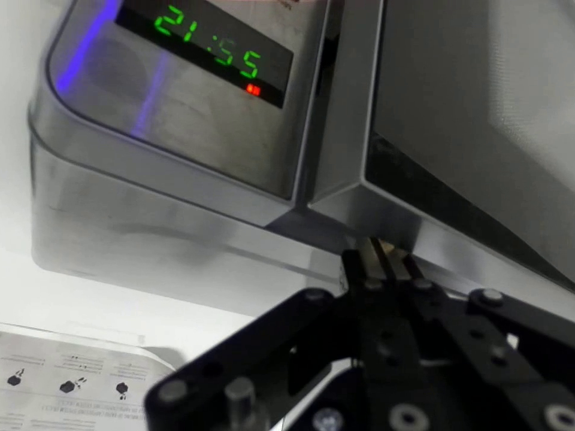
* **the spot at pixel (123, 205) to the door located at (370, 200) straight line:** 9.1 cm
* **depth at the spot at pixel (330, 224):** 14.3 cm
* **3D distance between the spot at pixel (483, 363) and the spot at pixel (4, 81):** 44.7 cm
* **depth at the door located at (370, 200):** 12.1 cm
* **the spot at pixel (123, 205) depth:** 15.3 cm
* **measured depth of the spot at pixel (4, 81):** 37.9 cm
